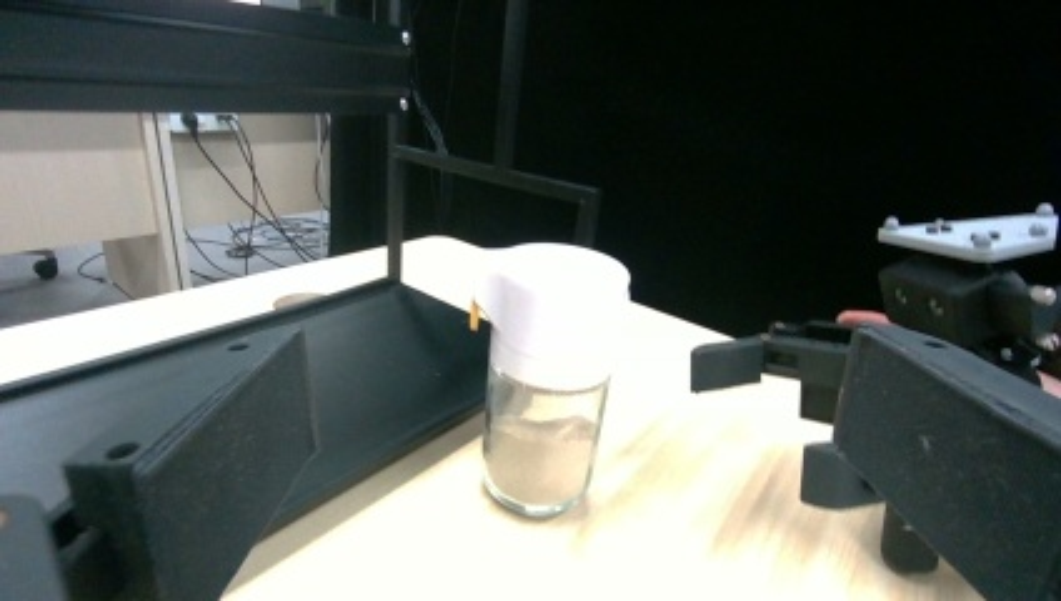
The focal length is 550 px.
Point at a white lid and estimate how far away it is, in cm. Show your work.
Position in the image: (554, 286)
Endpoints: (475, 295), (616, 331)
Size in the image = sqrt((616 - 475)^2 + (331 - 295)^2) = 146 px
Real size ≈ 6.3 cm
Depth = focal length * real size / size in the image = 550 * 6.3 / 146 = 23.7 cm
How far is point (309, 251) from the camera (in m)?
2.17
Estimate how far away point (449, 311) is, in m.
0.46
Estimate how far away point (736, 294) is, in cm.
111.5
